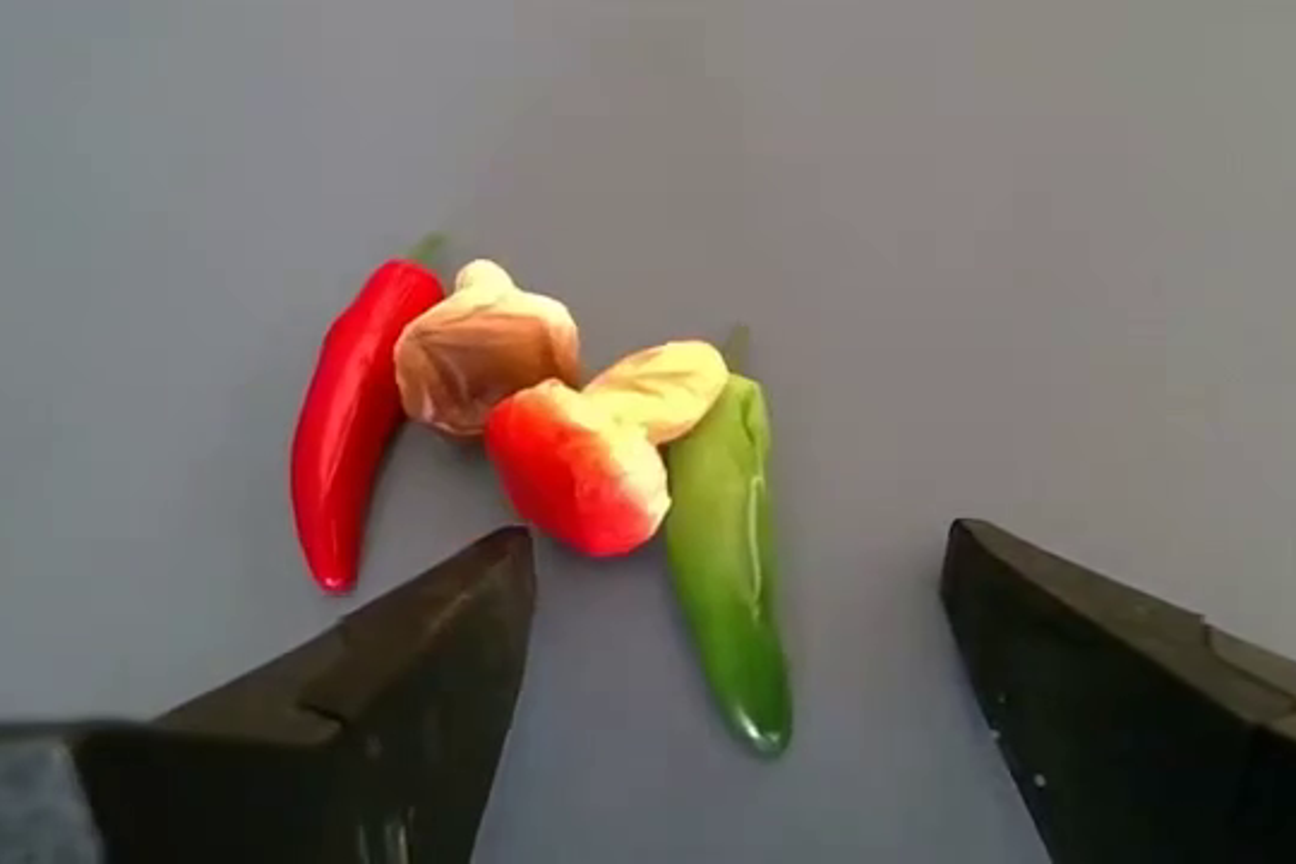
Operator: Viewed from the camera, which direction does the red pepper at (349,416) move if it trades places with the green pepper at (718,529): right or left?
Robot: right
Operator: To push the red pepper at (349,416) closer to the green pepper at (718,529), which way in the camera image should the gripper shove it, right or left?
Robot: right
